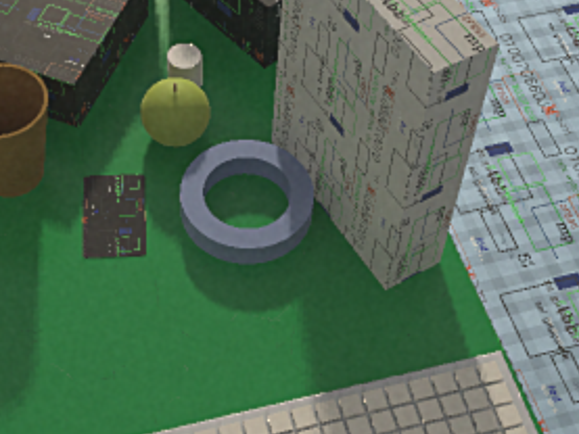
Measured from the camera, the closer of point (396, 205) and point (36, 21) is point (396, 205).
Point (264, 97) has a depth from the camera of 46.4 inches.
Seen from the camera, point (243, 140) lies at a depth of 43.9 inches.
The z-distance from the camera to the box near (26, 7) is 45.0 inches.
